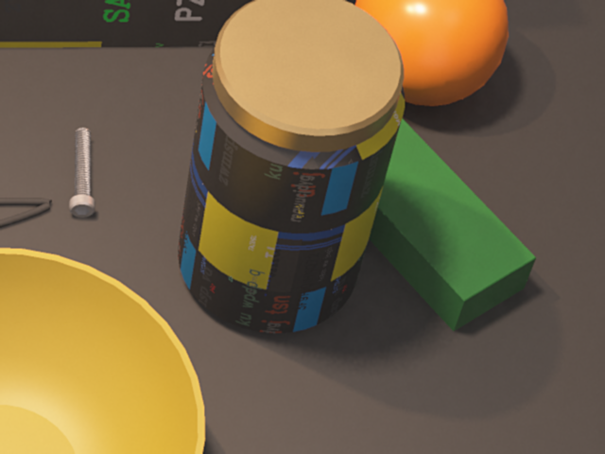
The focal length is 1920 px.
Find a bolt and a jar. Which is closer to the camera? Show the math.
Bolt: at (82, 176), depth ≈ 94.8 cm
Jar: at (288, 161), depth ≈ 81.1 cm
Comparison: 81.1 < 94.8
Closer to the camera: jar
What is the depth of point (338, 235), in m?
0.86
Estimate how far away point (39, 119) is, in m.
0.98
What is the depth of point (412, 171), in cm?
95.6
